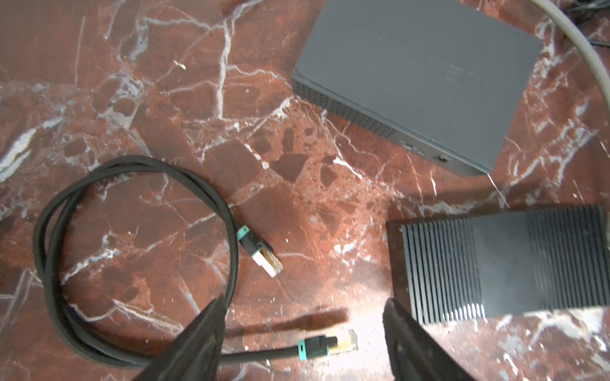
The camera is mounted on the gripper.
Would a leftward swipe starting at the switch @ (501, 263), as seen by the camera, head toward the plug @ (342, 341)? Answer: yes
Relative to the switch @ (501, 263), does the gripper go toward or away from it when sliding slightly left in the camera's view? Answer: away from
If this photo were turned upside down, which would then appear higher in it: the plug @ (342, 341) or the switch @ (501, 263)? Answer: the plug
